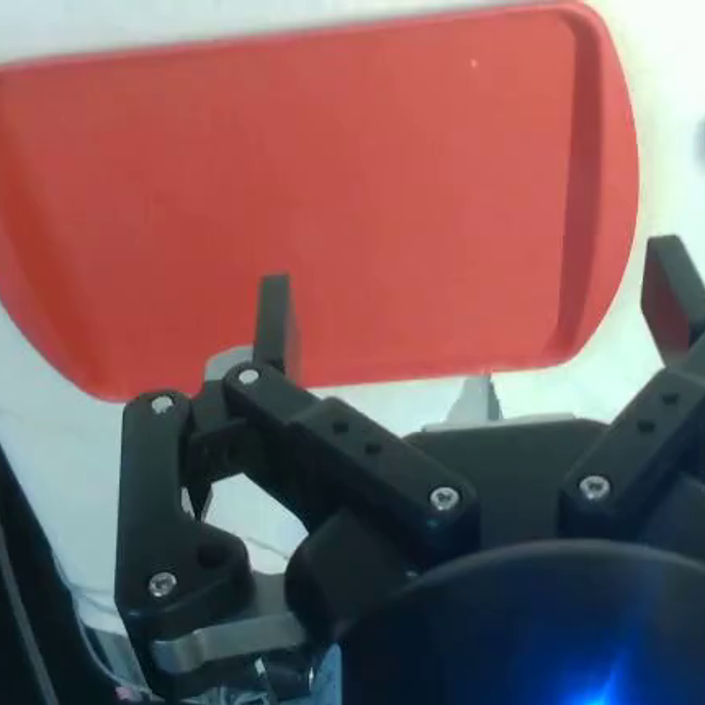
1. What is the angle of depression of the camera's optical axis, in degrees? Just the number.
46
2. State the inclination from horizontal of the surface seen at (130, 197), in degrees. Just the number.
0
